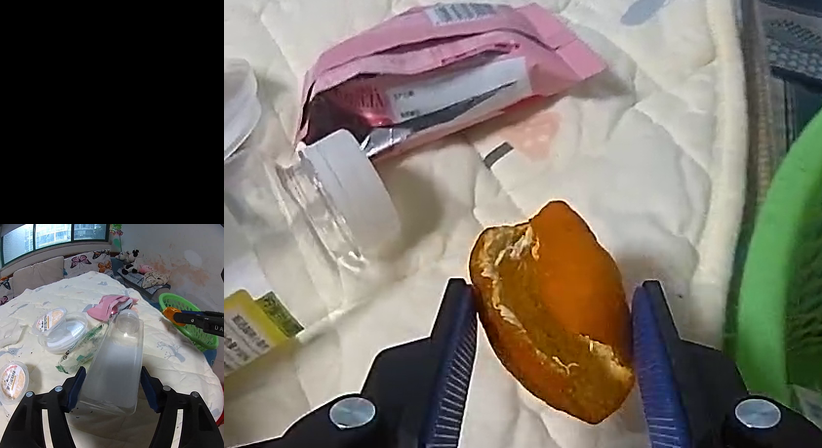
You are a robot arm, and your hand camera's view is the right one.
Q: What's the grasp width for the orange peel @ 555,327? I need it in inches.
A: about 1.2 in
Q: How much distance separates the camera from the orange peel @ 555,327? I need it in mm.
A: about 122 mm
